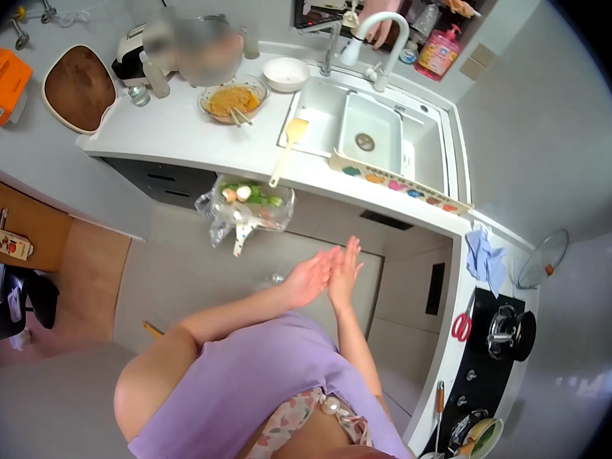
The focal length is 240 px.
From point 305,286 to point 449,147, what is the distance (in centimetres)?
80.8

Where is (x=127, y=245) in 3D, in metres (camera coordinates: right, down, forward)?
(-1.149, 0.087, 1.205)

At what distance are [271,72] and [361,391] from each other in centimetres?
89.4

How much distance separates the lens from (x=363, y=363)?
40.2 centimetres

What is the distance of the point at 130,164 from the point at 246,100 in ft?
1.755

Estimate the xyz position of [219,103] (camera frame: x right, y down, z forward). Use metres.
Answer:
(-0.255, -0.393, 0.614)

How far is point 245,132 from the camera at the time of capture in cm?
64.7

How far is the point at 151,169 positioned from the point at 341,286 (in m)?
0.832

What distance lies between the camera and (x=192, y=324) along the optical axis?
347 millimetres

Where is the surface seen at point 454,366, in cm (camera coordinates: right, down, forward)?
(50.9, 43.9, 56.8)

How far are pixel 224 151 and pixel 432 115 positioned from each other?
0.823 metres

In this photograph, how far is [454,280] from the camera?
654 mm

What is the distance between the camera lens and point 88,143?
1.843ft

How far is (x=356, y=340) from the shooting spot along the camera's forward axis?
42.6 centimetres

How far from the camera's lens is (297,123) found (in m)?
0.692

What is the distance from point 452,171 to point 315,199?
71.5cm

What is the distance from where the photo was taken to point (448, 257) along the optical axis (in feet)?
2.463

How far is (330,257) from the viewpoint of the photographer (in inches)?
18.26
